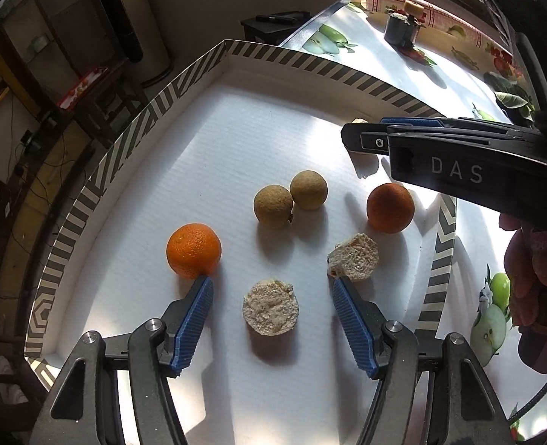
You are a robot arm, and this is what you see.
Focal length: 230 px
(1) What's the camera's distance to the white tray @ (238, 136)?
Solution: 6.7 in
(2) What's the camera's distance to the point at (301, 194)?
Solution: 5.4 in
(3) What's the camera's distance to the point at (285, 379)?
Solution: 4.5 in
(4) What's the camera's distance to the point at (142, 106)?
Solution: 44.8 in
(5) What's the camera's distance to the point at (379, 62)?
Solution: 9.3 in
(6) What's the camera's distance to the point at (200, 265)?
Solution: 4.5 in
